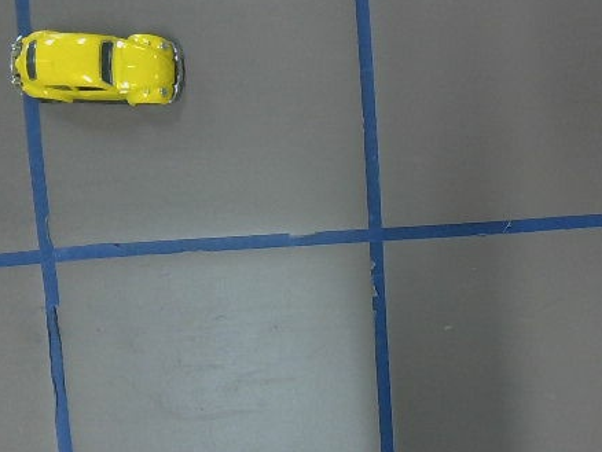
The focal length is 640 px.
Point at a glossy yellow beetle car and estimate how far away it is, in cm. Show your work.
Position in the image: (136, 70)
Opposite edges: (10, 64), (183, 71)
Span in pixels = sqrt((183 - 10)**2 + (71 - 64)**2) = 173 px
Actual span ~ 11.5 cm
Distance = focal length * actual span / span in pixels = 640 * 11.5 / 173 = 42.5 cm
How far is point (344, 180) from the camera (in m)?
0.477
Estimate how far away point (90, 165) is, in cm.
46.6
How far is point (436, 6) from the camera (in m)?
0.471
